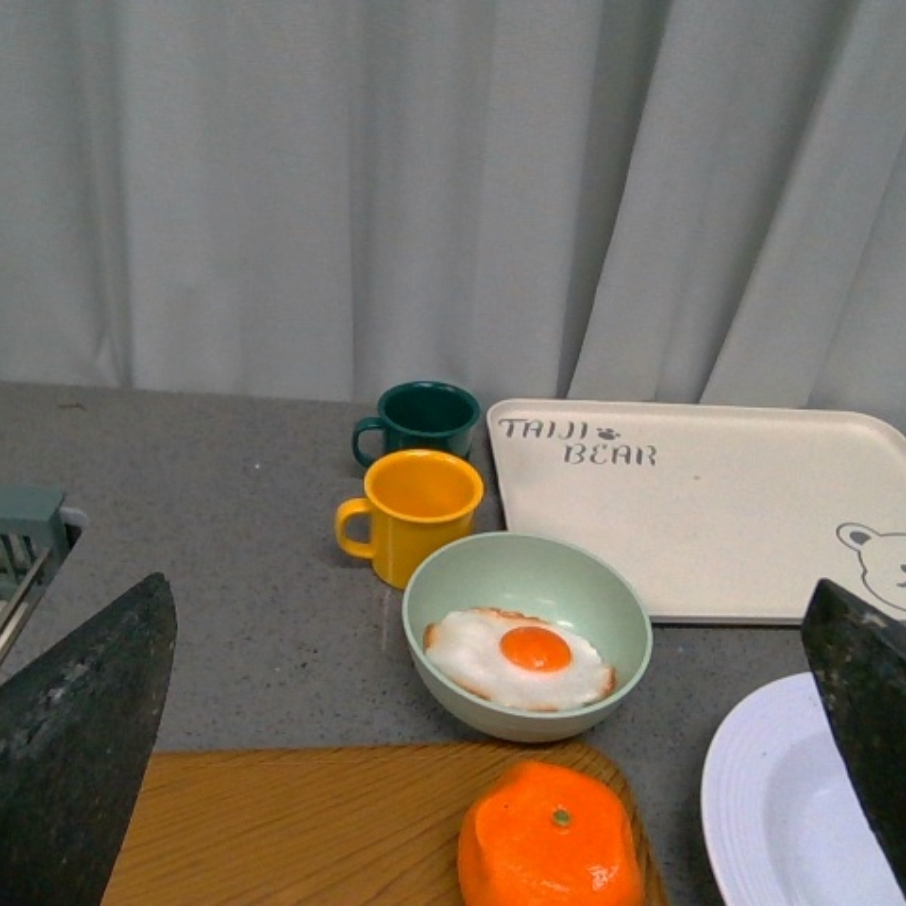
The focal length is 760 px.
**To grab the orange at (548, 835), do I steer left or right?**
Right, as far as I can tell.

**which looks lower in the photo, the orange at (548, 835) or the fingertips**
In the photo, the orange at (548, 835) appears lower than the fingertips.

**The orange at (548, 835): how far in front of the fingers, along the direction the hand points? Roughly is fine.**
Estimated 0.10m.

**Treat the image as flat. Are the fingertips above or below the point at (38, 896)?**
In the image, the fingertips are above the point at (38, 896).

